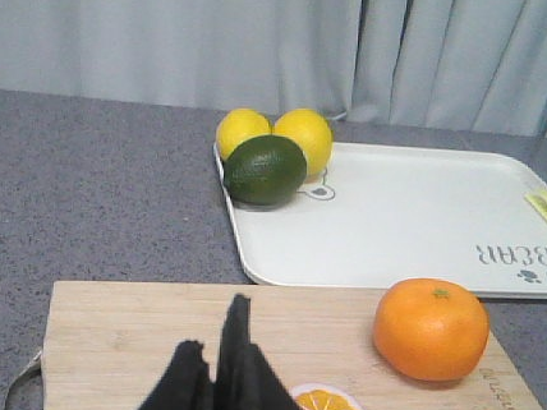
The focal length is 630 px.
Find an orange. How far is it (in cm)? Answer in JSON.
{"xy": [432, 327], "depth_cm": 40.7}
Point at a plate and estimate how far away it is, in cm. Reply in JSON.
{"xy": [392, 215], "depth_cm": 62.8}
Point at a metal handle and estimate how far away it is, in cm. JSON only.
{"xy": [32, 369], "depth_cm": 39.9}
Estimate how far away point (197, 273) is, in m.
0.510
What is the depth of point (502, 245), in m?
0.607
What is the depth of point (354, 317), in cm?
47.7
